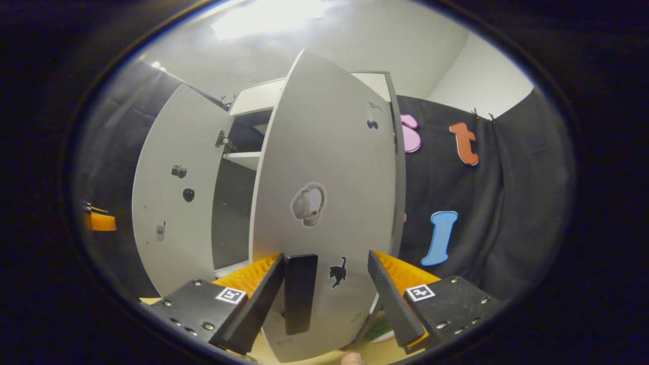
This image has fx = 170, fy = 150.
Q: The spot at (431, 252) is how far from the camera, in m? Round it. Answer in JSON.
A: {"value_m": 0.59}
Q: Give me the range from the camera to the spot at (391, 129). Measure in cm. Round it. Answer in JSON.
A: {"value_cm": 31}
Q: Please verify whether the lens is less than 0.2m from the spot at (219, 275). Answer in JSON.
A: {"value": false}
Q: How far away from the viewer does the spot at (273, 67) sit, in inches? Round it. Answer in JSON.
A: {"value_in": 47}
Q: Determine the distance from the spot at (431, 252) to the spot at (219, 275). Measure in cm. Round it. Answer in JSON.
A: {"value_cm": 87}
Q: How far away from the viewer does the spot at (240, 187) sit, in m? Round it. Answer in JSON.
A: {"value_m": 0.54}
